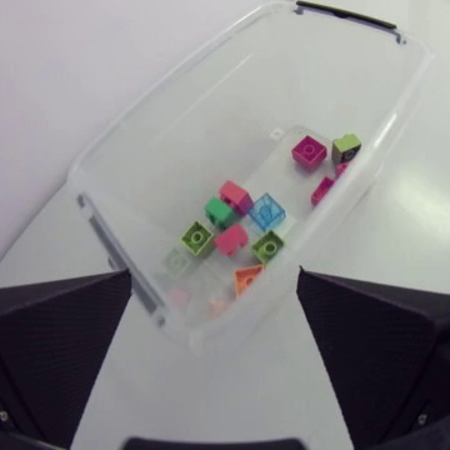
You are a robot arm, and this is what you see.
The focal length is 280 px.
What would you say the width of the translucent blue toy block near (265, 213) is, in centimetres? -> 3.6
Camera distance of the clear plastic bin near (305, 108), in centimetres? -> 34.5
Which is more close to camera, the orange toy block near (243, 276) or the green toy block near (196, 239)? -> orange toy block
